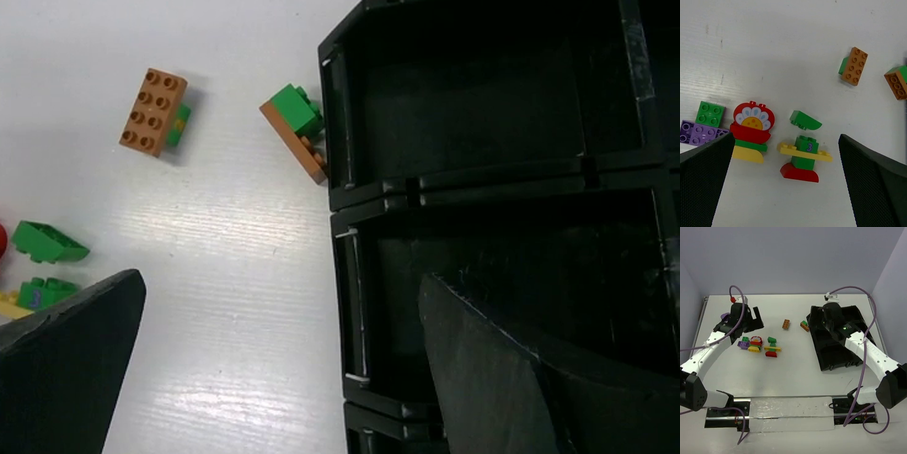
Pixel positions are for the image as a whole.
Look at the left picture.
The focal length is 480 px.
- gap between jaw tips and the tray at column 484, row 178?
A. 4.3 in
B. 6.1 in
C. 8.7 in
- B
